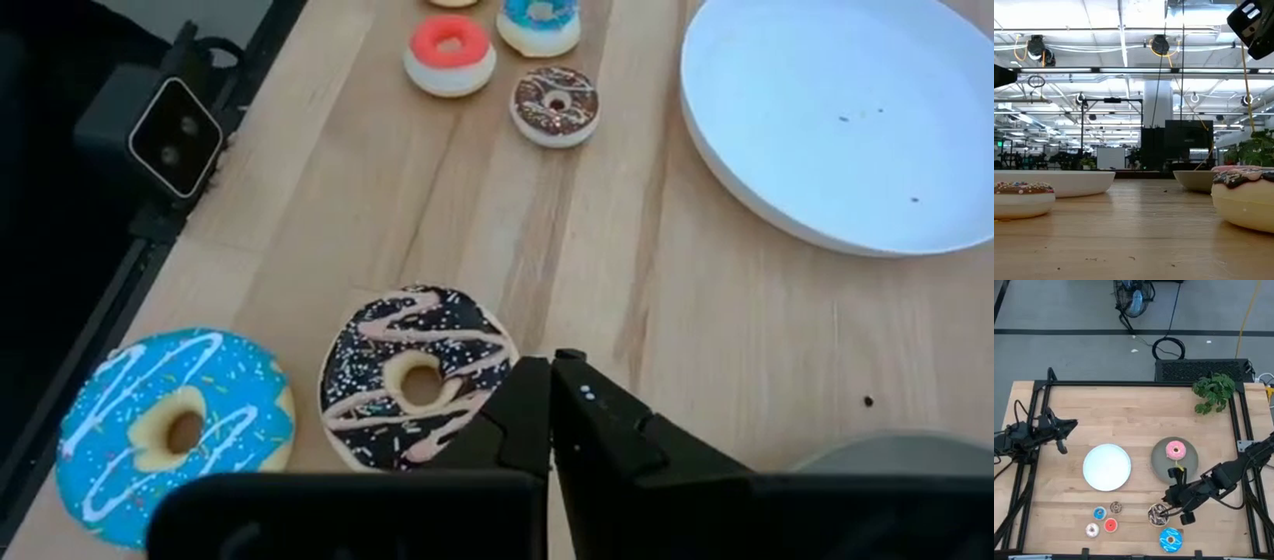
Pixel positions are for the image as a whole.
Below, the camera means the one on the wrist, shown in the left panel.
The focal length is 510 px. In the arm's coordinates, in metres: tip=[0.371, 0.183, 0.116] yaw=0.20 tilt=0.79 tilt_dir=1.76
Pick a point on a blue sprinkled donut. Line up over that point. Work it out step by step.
Blue sprinkled donut: at (171, 424)
Spot straight below the gripper: (522, 438)
Gap right in the image ≈ -0.137 m
Gap up in the image ≈ 0.001 m
Image right, in the arm's axes = (cos(yaw), sin(yaw)) = (cos(0.20), sin(0.20)) = (0.980, 0.199)
Image up, in the arm's axes = (-sin(yaw), cos(yaw)) = (-0.199, 0.980)
Move = gap right · image right + gap up · image up = -0.137 · (0.980, 0.199) + 0.001 · (-0.199, 0.980) = (-0.134, -0.026) m
New position = tip + move = (0.371, 0.183) + (-0.134, -0.026) = (0.237, 0.157) m
Length of the move = √((-0.134)² + (-0.026)²) = 0.136 m
Lined up before moving (within 0.02 m)? 0.136 ≥ 0.02, so no
